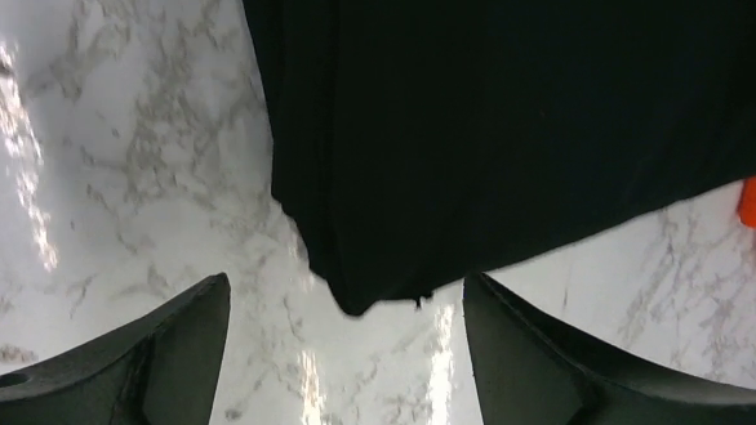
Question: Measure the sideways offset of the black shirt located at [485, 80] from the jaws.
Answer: Looks like 2.1 inches to the right.

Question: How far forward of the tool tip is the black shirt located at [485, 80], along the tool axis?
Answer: 3.2 inches.

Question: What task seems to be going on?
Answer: The gripper seems to be handling or folding a dark piece of fabric on a marbled surface.

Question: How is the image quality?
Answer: Slightly blurry, with dark areas lacking detail.

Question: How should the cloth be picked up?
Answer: Pinch it gently by the corner nearest the gripper and lift slowly so it doesn't bunch up.

